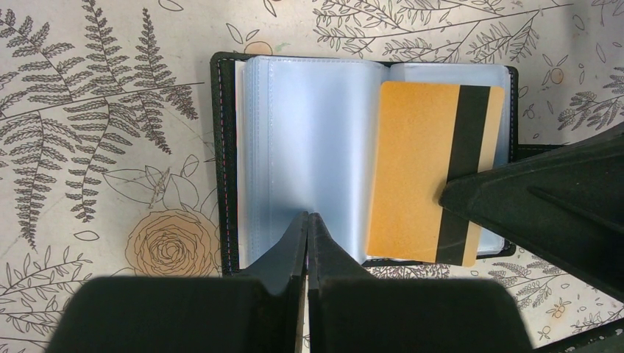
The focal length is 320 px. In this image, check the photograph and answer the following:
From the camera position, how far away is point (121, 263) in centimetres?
13.9

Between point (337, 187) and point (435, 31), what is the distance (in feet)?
0.32

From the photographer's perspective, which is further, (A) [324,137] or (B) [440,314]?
(A) [324,137]

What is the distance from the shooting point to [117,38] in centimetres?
13.1

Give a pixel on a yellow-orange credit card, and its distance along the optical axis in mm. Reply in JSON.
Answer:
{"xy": [412, 169], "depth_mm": 148}

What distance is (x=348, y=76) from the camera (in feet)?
0.46

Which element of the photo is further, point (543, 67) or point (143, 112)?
point (543, 67)

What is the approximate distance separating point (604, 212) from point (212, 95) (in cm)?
16.7

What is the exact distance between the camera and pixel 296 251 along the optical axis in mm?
97

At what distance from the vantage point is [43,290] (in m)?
0.13

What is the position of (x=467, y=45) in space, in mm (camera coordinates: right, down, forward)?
(82, -72, 168)

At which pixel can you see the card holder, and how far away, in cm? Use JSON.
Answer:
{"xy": [316, 132], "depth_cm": 14.2}

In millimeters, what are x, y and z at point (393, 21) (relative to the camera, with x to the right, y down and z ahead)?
(40, -79, 157)

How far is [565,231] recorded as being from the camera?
0.426ft

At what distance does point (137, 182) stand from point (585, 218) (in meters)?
0.19

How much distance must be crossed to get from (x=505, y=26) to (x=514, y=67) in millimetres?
23

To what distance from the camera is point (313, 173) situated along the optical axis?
14.5cm

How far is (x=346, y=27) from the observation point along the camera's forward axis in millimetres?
152
